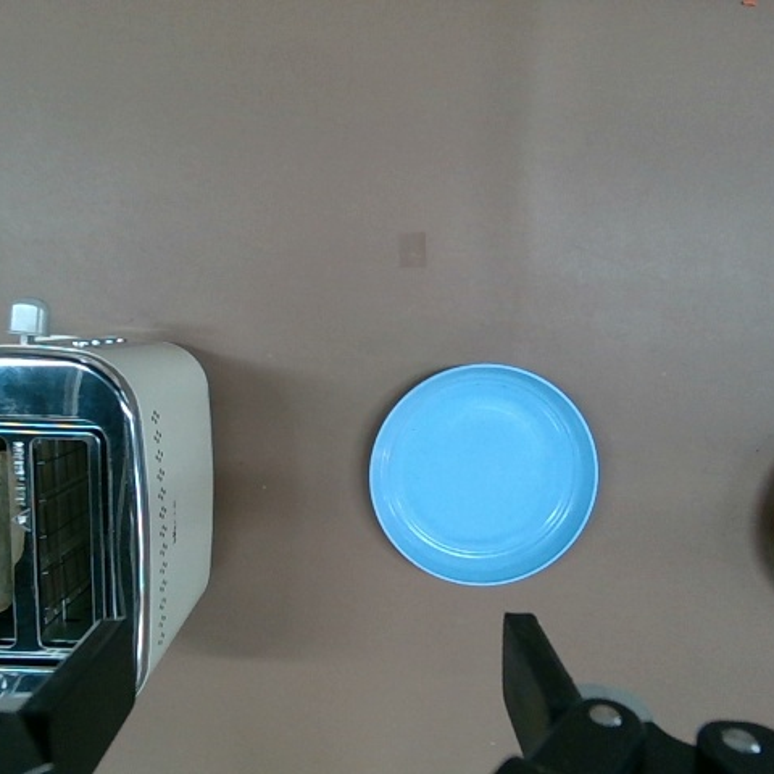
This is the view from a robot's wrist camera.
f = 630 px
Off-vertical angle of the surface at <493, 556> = 70 deg
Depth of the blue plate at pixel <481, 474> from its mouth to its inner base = 1.3 centimeters
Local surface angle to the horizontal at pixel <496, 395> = 12 deg
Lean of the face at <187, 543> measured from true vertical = 0 deg
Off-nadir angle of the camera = 7 deg
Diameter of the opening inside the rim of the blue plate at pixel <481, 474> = 18.5 centimeters
